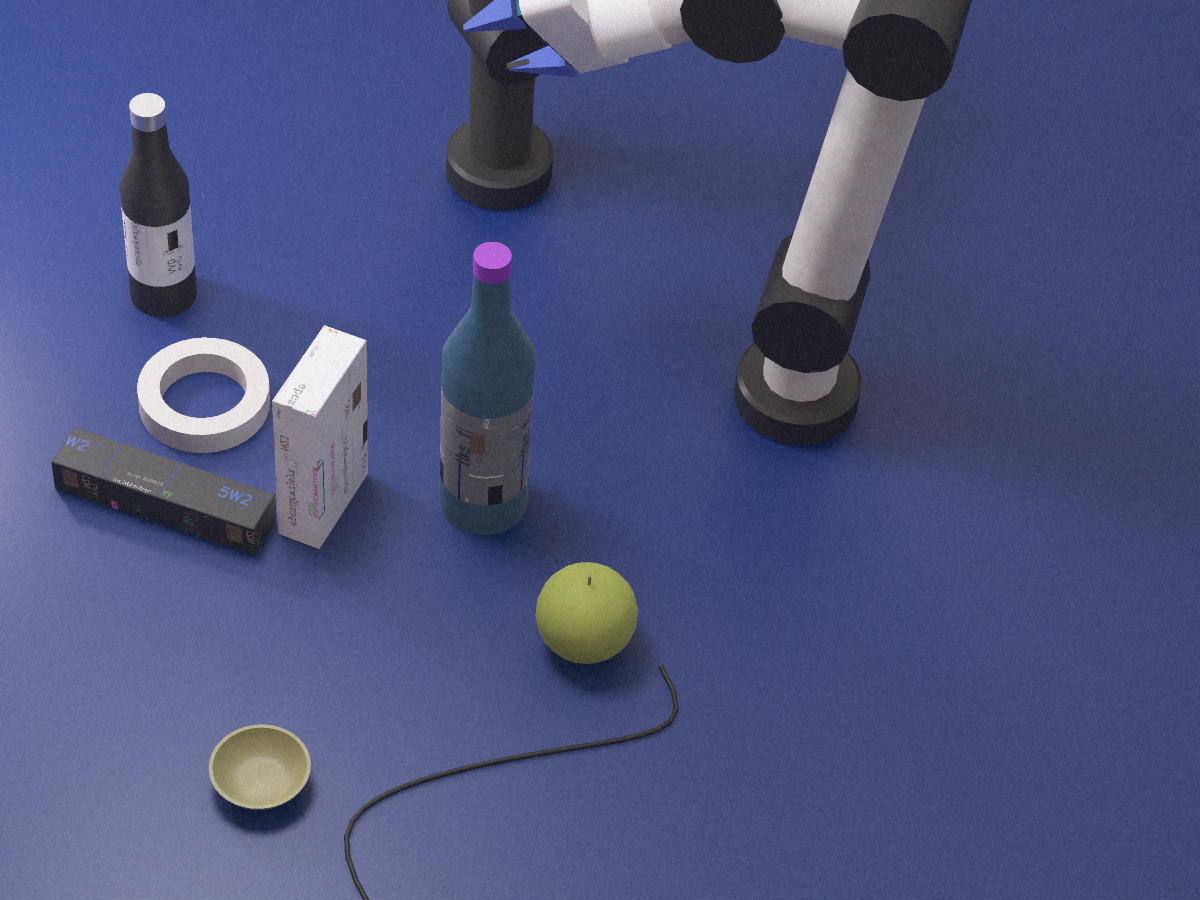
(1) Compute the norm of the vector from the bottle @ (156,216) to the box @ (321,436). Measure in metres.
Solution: ~0.30 m
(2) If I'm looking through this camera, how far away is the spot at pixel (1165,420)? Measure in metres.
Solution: ~2.56 m
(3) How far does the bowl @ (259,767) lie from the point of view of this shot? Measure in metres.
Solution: ~2.26 m
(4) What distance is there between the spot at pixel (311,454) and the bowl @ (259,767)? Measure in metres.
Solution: ~0.26 m
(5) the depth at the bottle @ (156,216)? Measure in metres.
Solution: ~2.48 m
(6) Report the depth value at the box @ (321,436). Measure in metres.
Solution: ~2.32 m
